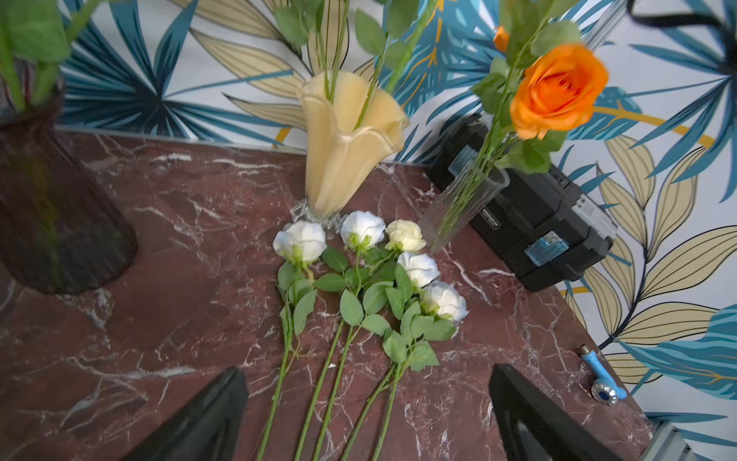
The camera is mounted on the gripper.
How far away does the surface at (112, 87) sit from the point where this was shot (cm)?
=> 39.9 cm
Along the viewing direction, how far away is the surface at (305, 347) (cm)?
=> 35.9 cm
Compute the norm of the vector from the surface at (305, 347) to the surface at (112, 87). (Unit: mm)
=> 476 mm
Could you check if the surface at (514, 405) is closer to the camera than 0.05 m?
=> nope
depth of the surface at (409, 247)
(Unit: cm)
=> 48.4 cm
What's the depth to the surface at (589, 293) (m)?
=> 0.682 m
